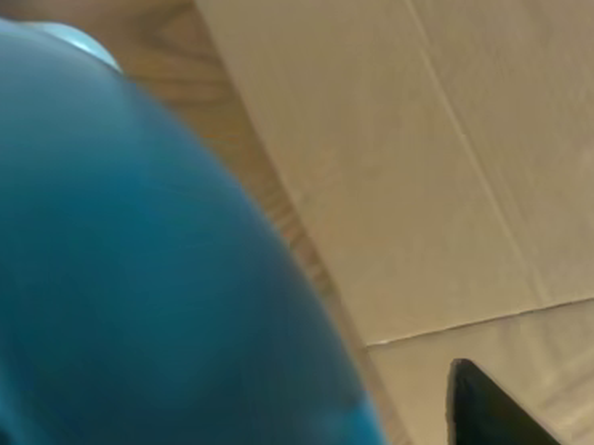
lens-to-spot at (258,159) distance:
454 millimetres
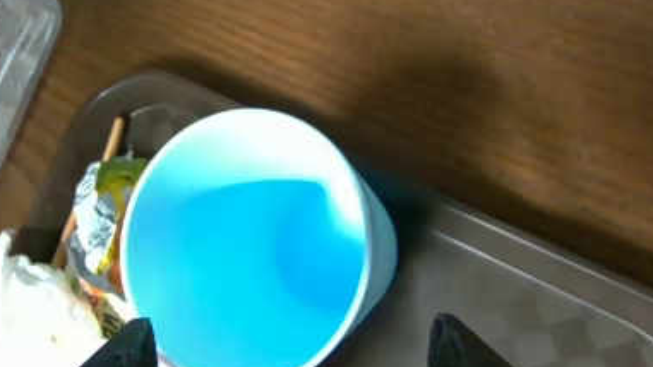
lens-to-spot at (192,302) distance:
173 millimetres
